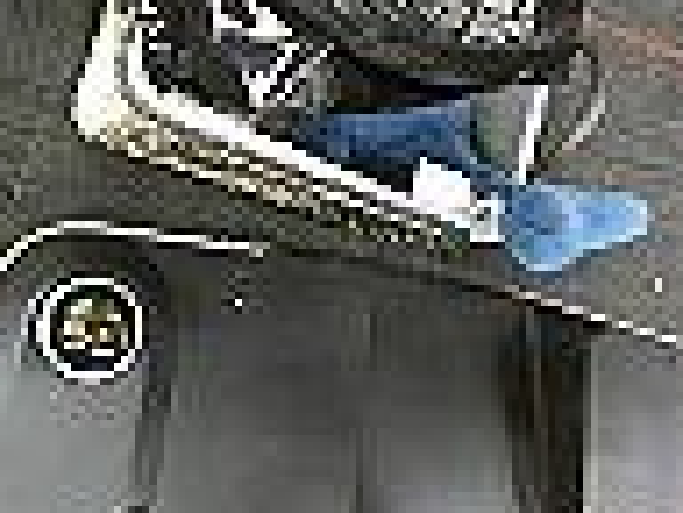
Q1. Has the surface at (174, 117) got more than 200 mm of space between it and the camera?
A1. yes

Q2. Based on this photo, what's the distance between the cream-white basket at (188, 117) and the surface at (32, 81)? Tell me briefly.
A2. 202 mm

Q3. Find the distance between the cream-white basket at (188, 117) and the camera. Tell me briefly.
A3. It's about 442 mm away.

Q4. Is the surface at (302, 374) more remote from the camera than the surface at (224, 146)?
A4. no

